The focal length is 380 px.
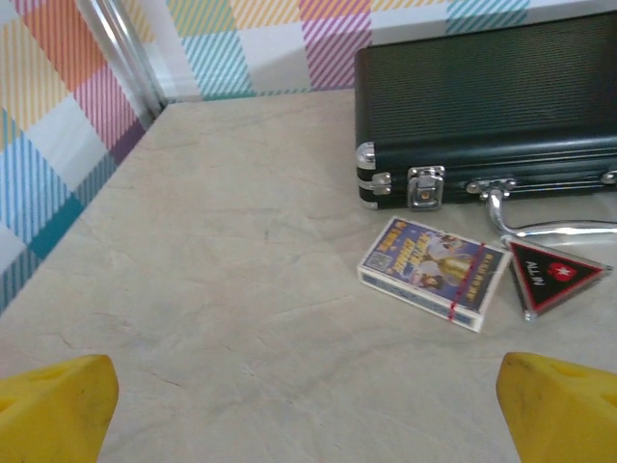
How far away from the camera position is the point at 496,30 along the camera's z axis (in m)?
0.387

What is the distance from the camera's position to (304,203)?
358mm

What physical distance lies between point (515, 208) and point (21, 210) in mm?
487

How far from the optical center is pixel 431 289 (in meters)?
0.249

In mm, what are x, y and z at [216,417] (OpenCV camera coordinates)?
(-54, 116, 236)

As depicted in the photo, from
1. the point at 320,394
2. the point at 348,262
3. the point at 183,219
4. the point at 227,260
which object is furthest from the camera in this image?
the point at 183,219

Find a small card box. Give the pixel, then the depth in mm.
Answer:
(432, 272), 258 mm

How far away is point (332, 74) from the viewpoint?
519 millimetres

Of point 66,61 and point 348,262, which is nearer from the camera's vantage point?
point 348,262

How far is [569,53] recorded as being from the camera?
33.2cm

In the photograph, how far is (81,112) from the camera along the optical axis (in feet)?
1.583

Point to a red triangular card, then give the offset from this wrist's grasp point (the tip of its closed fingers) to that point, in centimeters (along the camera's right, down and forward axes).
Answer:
[557,277], offset (16.9, -0.5, 15.8)

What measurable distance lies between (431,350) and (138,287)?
0.784ft

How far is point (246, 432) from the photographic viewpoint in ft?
0.742

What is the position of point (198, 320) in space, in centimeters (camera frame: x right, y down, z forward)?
(-8.0, 6.7, 28.8)

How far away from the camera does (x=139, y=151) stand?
48.2 centimetres

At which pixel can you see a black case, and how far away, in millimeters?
(492, 105), 299 millimeters

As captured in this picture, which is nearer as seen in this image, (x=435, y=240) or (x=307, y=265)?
(x=435, y=240)

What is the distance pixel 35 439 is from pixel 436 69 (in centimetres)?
38.5

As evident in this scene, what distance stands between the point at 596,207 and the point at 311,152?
257 mm
